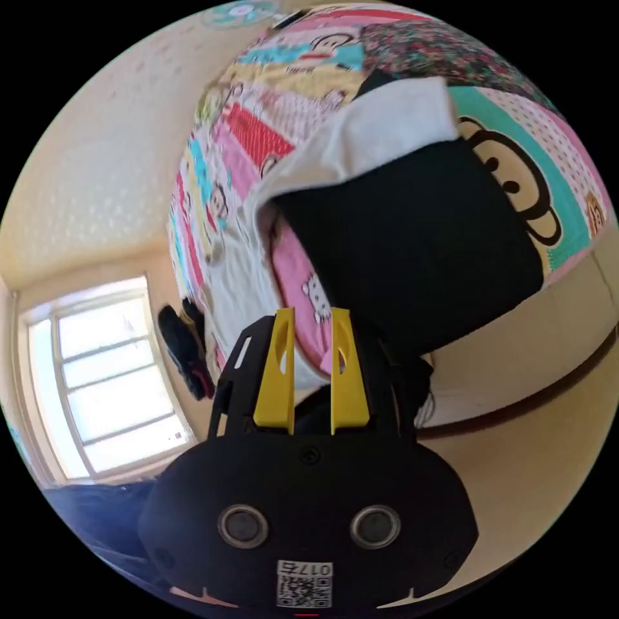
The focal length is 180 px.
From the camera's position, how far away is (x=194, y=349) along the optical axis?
78.8 centimetres

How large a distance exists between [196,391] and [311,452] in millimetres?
998

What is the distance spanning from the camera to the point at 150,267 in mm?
1324

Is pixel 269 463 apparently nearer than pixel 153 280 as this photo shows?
Yes

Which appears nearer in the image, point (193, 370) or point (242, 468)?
point (242, 468)

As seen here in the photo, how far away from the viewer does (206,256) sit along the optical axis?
0.620 m

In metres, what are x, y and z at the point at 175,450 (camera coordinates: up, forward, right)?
(-1.128, 1.030, -1.104)

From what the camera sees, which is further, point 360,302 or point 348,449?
point 360,302

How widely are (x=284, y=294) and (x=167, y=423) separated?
1.721 meters

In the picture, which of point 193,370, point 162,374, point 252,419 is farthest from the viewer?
point 162,374

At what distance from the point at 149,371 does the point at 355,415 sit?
6.193 feet

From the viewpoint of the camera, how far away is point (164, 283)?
1390mm

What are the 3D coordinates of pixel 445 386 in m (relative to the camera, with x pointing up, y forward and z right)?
(-0.311, 0.628, 0.611)

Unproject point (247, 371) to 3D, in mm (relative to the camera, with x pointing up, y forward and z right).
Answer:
(-25, 76, -27)

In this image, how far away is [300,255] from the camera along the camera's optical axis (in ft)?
0.996

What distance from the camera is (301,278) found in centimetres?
30.8

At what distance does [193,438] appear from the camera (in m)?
1.157

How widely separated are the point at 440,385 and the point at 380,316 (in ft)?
2.396

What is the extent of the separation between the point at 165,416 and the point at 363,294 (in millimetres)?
1845

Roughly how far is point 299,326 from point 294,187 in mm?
233

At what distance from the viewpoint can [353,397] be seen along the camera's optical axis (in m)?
0.067

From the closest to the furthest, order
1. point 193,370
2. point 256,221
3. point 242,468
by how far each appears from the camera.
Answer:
point 242,468 < point 256,221 < point 193,370

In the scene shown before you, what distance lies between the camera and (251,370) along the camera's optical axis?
7.7cm
